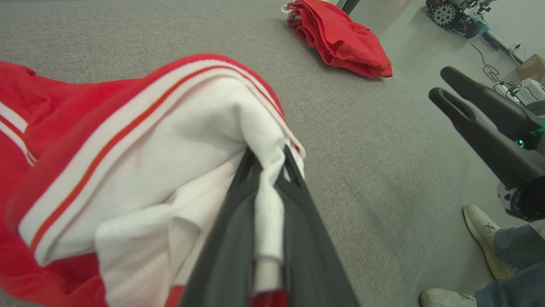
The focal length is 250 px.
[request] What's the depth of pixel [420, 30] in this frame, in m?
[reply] Roughly 2.225 metres.
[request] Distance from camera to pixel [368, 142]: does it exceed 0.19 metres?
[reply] Yes.
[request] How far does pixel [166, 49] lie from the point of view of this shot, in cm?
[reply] I'd estimate 24.7 centimetres.
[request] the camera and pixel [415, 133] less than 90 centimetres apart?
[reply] Yes.
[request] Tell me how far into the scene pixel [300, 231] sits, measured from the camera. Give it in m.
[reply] I'd say 0.071 metres.
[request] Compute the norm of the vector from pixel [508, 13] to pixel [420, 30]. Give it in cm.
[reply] Somewhere around 119.0 centimetres.
